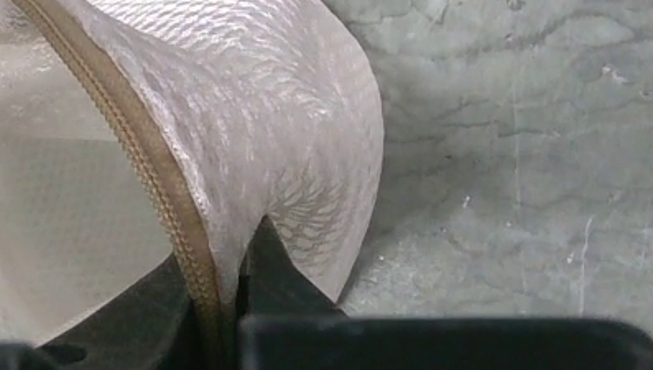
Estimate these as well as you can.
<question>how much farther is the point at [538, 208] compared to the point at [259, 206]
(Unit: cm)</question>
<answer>7.8</answer>
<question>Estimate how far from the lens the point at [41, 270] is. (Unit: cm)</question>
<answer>20.8</answer>
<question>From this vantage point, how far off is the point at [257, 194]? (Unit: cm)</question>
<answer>13.1</answer>
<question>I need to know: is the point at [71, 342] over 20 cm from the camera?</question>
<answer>No.</answer>
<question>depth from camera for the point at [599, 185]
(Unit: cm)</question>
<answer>20.1</answer>
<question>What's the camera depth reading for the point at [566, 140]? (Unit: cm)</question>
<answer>20.1</answer>
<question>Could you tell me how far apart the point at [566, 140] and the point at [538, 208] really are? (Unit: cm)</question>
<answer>2.1</answer>
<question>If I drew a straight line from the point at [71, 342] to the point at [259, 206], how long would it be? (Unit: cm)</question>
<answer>5.7</answer>
